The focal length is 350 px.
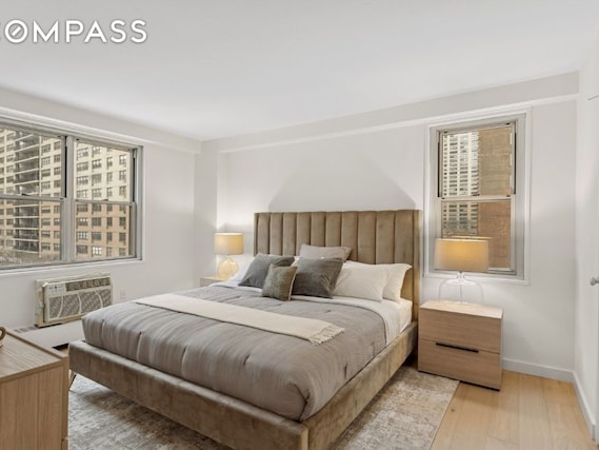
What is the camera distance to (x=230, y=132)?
4705 millimetres

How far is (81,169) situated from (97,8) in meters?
2.50

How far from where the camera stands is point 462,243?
2992mm

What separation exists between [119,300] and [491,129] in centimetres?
447

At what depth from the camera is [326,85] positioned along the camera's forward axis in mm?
3171

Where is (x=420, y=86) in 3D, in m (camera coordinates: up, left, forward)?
(1.25, -1.09, 3.20)

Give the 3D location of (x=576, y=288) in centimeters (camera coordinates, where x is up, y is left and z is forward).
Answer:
(-51, -225, 289)

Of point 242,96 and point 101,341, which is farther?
point 242,96

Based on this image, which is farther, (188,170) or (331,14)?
(188,170)

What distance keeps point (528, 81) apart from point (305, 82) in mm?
1919

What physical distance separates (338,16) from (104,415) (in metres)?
2.97

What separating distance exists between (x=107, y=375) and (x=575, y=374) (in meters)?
3.55

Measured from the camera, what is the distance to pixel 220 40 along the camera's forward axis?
7.85ft

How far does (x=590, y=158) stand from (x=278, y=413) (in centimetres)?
260

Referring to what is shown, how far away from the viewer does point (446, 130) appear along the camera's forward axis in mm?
3549

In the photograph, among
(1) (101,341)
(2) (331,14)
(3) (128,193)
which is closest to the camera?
(2) (331,14)

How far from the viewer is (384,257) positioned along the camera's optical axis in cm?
366

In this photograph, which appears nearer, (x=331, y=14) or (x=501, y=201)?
(x=331, y=14)

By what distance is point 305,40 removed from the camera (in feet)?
7.85

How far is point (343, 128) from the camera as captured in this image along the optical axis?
4.02 m

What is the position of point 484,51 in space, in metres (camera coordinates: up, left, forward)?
(1.25, -1.34, 2.56)

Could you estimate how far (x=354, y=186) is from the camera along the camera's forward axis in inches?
160

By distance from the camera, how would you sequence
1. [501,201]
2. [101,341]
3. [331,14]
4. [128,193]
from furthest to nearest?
[128,193] → [501,201] → [101,341] → [331,14]
